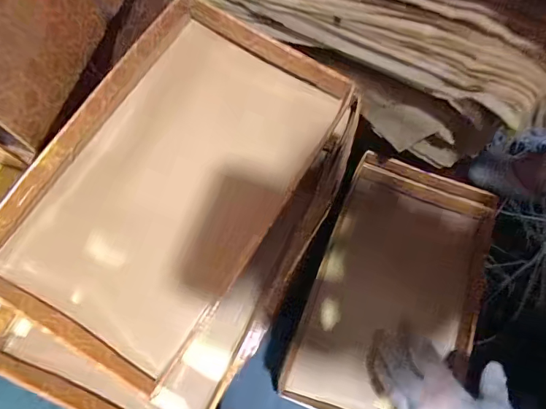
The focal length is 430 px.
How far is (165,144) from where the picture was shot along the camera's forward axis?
448 millimetres

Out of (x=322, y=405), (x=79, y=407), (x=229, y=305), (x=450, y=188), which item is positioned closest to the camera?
(x=79, y=407)

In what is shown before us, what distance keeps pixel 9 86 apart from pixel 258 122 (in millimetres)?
218

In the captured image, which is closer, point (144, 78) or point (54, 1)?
point (54, 1)

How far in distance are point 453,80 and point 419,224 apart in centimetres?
26.6

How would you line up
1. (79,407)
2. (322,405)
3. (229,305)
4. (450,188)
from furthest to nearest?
1. (450,188)
2. (322,405)
3. (229,305)
4. (79,407)

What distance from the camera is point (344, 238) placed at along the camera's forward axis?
612 mm

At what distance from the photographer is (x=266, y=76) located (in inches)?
17.90

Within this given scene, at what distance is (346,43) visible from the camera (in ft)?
1.419

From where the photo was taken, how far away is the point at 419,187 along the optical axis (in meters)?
0.623

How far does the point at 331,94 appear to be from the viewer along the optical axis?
1.457 feet

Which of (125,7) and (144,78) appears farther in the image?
(125,7)

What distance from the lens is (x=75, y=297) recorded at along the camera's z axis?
0.394 meters

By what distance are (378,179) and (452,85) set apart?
22.9 cm

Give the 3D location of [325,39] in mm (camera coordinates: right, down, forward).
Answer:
(56, -172, 442)

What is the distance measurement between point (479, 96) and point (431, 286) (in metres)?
0.305

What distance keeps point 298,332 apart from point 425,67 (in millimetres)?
360

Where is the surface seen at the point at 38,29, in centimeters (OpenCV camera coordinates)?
(-19.7, -14.9, 38.1)

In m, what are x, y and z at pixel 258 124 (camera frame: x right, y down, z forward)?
(-0.013, -0.085, 0.455)

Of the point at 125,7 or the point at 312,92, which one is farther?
the point at 125,7

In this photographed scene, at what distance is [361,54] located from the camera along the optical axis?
43.2 centimetres

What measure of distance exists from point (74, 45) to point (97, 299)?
0.799 ft

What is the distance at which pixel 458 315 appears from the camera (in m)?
0.576
